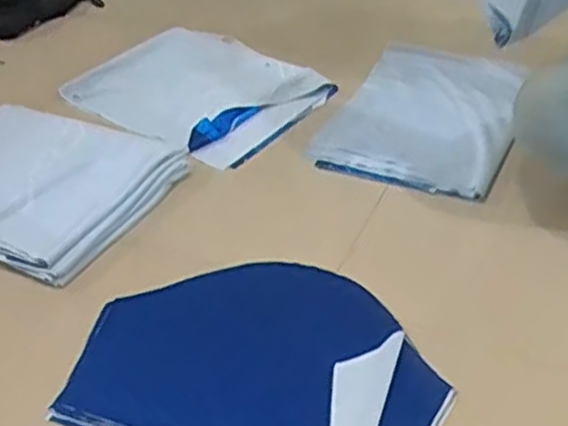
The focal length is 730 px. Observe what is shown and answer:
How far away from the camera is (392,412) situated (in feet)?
2.517

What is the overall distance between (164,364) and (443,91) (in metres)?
0.759

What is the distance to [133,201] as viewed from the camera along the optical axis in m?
1.090

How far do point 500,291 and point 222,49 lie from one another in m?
0.826

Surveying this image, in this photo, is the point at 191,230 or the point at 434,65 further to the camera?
the point at 434,65

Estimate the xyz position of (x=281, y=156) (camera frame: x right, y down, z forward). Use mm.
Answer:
(-4, -93, 1197)

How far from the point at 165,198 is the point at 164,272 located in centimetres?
12.0

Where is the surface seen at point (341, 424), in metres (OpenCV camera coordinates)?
(0.060, 0.220, 0.758)

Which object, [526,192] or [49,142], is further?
[49,142]

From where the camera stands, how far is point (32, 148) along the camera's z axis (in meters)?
1.191

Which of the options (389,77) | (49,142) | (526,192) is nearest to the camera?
(526,192)

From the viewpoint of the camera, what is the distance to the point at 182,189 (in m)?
1.138

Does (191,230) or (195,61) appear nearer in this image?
(191,230)

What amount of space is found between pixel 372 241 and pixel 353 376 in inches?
9.89

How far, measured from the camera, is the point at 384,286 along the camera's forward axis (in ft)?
3.081

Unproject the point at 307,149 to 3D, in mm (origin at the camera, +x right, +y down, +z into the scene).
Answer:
(40, -105, 1209)

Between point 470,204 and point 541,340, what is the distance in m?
0.261

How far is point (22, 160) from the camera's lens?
1.149 m

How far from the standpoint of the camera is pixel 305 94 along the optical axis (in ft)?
4.419

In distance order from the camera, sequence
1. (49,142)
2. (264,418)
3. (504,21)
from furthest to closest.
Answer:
(49,142) > (504,21) > (264,418)

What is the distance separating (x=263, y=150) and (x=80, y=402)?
532mm

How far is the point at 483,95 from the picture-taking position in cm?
128.5

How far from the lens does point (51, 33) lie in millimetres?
1828
